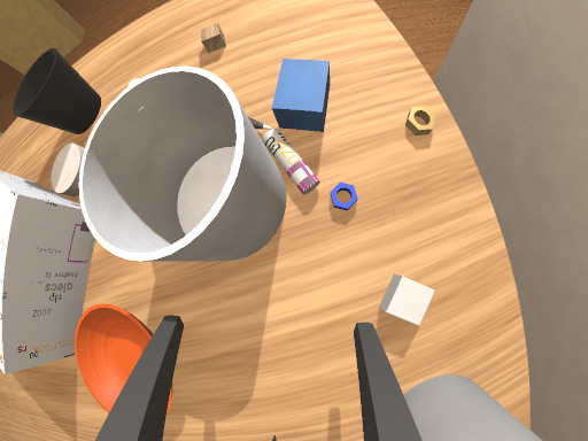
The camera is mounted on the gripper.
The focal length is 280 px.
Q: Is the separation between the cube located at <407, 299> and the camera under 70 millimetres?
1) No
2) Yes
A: 1
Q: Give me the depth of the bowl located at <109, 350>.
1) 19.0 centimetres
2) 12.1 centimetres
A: 1
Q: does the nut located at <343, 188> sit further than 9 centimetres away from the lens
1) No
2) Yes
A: 2
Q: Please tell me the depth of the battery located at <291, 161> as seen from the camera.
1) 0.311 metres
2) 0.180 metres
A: 2
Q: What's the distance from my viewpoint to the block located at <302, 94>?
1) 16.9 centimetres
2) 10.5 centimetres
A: 1
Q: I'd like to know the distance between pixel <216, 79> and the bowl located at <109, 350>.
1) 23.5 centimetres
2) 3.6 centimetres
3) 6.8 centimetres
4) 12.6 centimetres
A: 1
